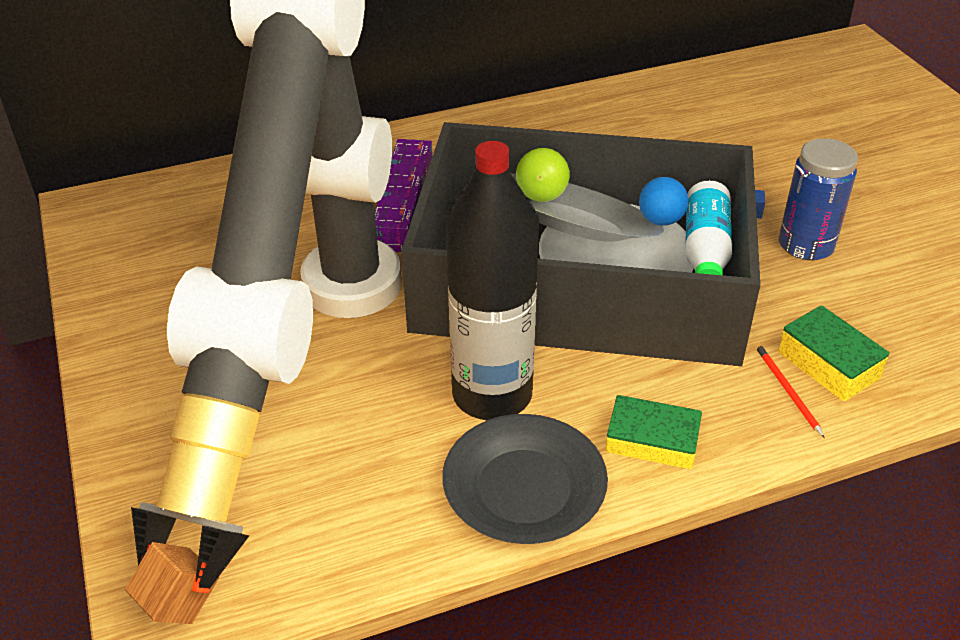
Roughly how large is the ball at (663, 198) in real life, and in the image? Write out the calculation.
True size ≈ 5.5 cm
Edges: (663, 177), (663, 225)
Apparent size = 225 - 177 = 48 px
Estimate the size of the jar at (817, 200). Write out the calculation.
True size ≈ 14.9 cm
Edges: (803, 259), (833, 139)
Apparent size = sqrt((833 - 803)^2 + (259 - 139)^2) = 124 px
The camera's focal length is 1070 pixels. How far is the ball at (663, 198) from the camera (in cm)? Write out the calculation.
Depth = focal length * true size / apparent size = 1070 * 5.5 / 48 = 122.6 cm
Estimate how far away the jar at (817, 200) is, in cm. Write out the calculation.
Depth = focal length * true size / apparent size = 1070 * 14.9 / 124 = 128.6 cm
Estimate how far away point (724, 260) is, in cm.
119.5
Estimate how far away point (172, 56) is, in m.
1.436
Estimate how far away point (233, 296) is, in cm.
90.2
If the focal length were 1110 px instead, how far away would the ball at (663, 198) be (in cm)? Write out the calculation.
Depth = focal length * true size / apparent size = 1110 * 5.5 / 48 = 127.2 cm
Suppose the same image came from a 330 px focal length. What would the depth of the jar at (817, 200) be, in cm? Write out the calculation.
Depth = focal length * true size / apparent size = 330 * 14.9 / 124 = 39.7 cm
